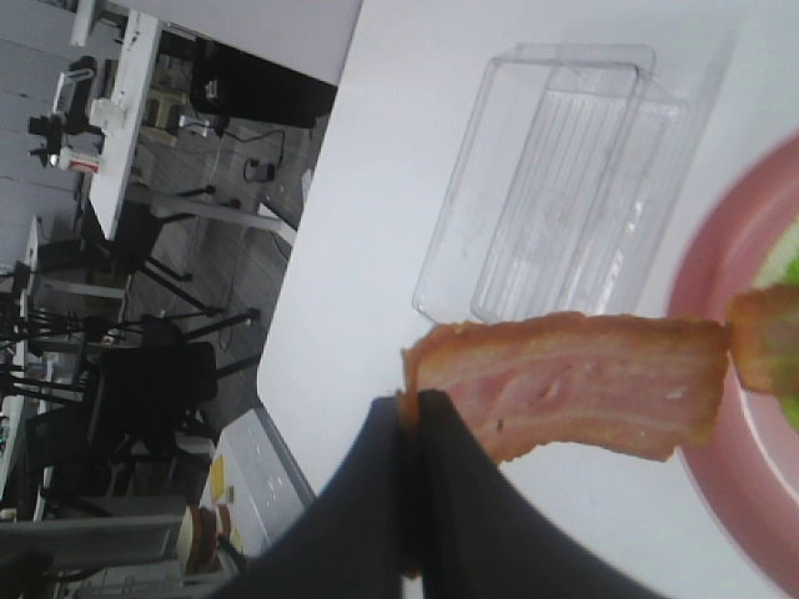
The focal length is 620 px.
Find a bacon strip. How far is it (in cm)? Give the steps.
Location: (762, 315)
Edge pixels: (762, 290), (762, 391)
Apparent size = 391 - 290 = 101 px
Actual size ≈ 4.2 cm
Distance = focal length × actual size / apparent size = 620 × 4.2 / 101 = 25.8 cm
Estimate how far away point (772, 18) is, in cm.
31.6
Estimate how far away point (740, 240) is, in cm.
29.7
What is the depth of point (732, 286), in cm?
29.9
